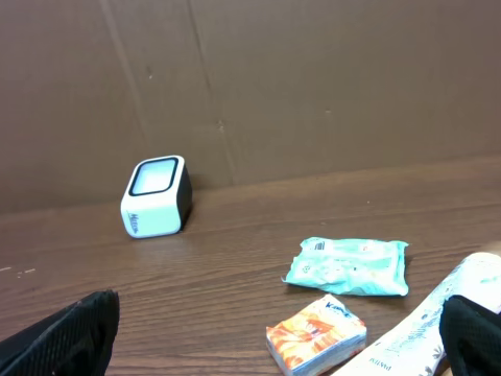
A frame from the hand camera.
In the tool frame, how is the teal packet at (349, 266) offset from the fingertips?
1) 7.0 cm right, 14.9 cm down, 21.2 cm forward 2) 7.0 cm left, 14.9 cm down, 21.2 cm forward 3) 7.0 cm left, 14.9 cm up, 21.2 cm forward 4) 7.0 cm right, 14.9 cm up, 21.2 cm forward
1
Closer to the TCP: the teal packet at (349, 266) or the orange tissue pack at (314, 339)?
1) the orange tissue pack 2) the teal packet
1
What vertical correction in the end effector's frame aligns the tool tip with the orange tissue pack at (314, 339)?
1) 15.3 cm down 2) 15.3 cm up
1
